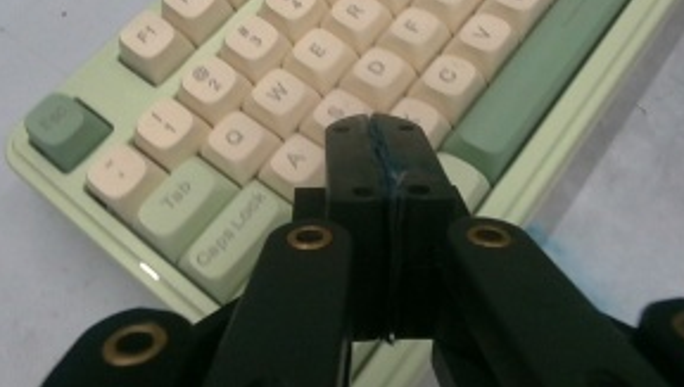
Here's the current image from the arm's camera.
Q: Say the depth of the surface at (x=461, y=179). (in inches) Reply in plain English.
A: The camera's distance to the surface at (x=461, y=179) comes out to 5.4 inches.
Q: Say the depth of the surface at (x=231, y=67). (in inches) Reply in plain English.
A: The camera's distance to the surface at (x=231, y=67) comes out to 6.1 inches.
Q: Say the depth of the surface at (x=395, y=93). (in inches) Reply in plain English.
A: The camera's distance to the surface at (x=395, y=93) comes out to 6.0 inches.
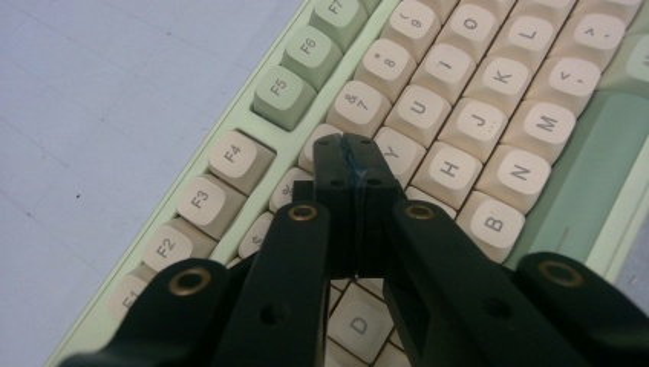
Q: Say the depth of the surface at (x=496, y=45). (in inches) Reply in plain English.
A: The camera's distance to the surface at (x=496, y=45) comes out to 4.6 inches.
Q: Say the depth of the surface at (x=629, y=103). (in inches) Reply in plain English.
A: The camera's distance to the surface at (x=629, y=103) comes out to 4.1 inches.
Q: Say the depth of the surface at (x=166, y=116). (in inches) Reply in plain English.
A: The camera's distance to the surface at (x=166, y=116) comes out to 6.7 inches.
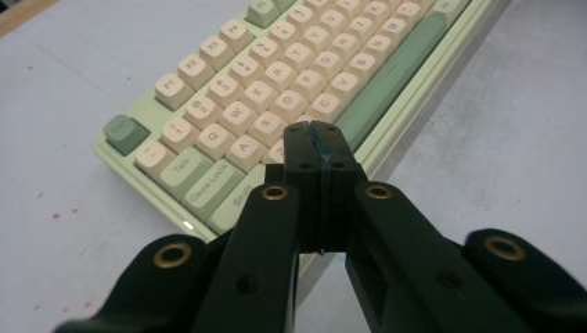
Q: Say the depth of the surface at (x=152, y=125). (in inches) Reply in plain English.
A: The camera's distance to the surface at (x=152, y=125) comes out to 7.0 inches.
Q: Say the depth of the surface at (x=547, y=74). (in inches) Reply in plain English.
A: The camera's distance to the surface at (x=547, y=74) comes out to 7.6 inches.
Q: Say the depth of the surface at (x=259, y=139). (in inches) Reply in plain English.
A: The camera's distance to the surface at (x=259, y=139) comes out to 6.5 inches.
